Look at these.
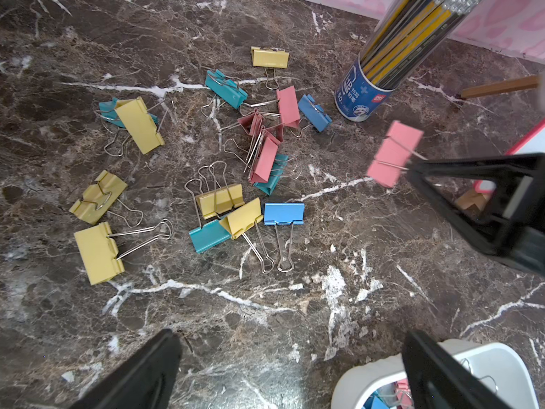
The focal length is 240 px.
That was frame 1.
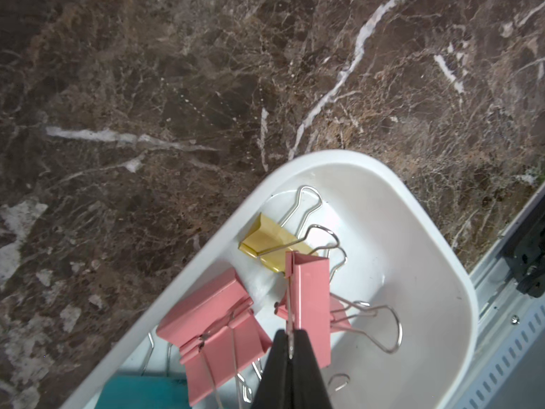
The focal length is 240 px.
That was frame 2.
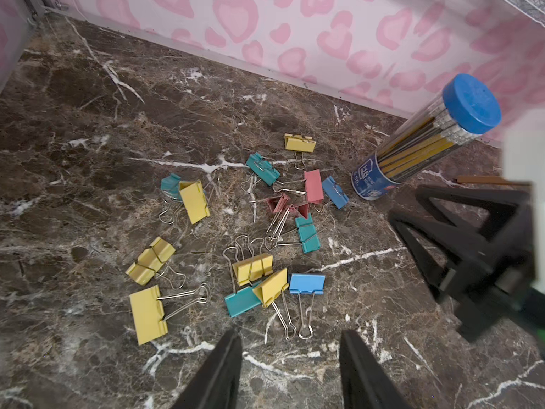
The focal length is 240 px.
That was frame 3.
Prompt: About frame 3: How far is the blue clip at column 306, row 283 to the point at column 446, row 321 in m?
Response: 0.264 m

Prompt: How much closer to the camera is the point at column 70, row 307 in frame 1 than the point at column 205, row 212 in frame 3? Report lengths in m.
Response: 0.079 m

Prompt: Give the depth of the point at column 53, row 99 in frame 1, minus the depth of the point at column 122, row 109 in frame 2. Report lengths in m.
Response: 0.145 m

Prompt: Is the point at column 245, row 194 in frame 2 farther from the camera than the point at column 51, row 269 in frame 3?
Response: no

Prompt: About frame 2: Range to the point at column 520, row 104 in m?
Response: 0.200 m

